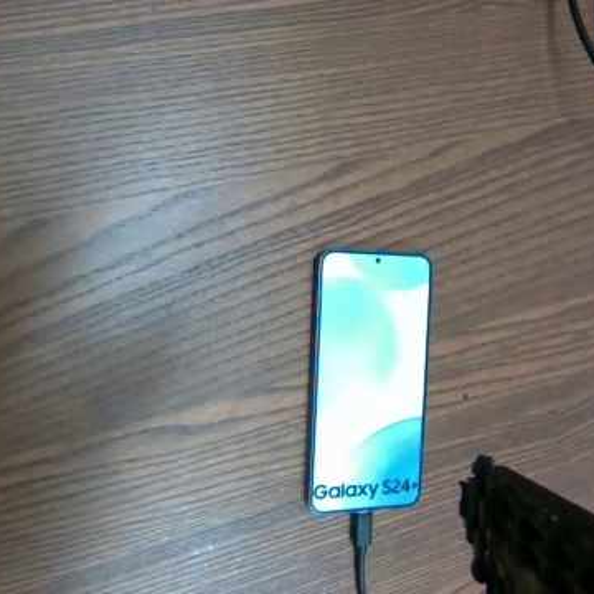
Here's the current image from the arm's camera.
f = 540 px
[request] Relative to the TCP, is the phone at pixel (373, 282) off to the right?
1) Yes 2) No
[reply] 1
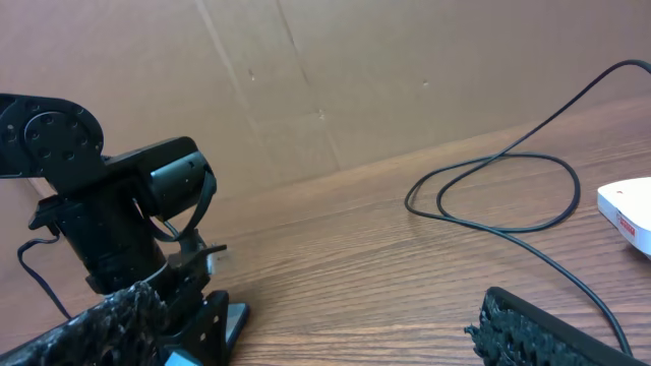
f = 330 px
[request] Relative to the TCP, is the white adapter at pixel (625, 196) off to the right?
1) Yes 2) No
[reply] 1
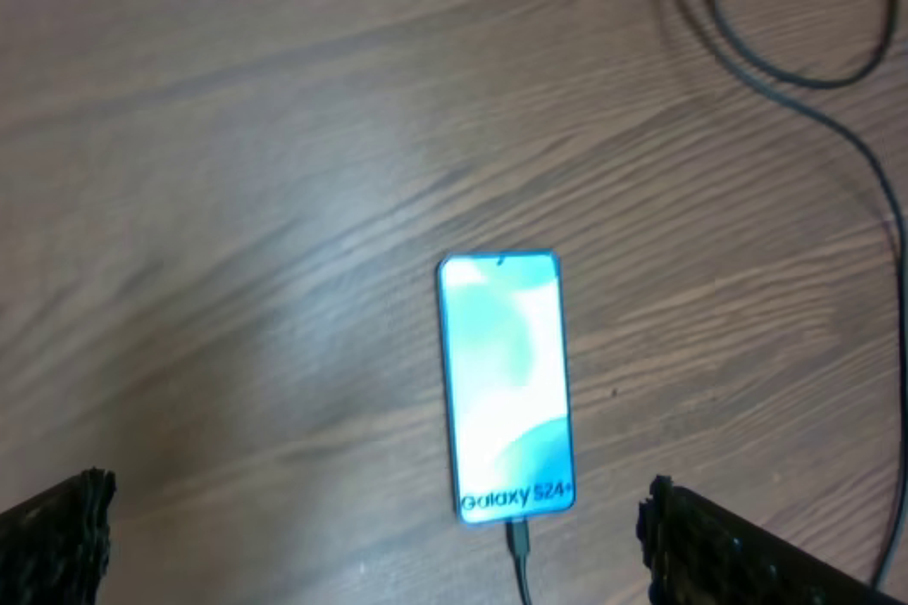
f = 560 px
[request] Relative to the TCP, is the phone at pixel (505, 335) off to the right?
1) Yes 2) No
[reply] 1
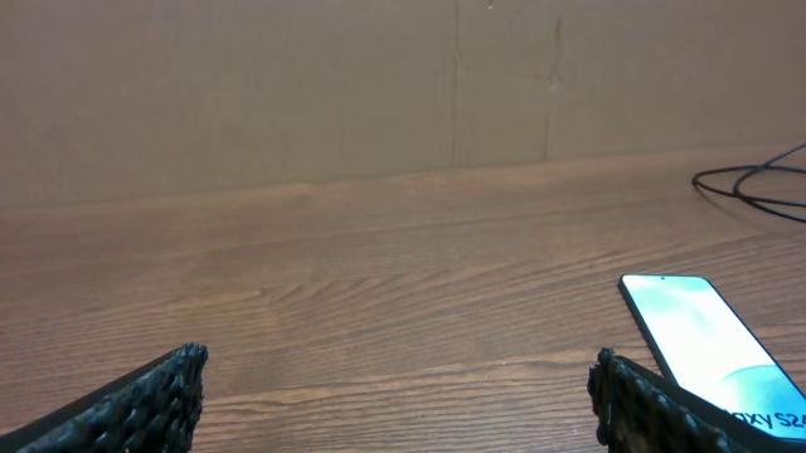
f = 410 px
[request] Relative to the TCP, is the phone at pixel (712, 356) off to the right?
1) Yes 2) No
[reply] 1
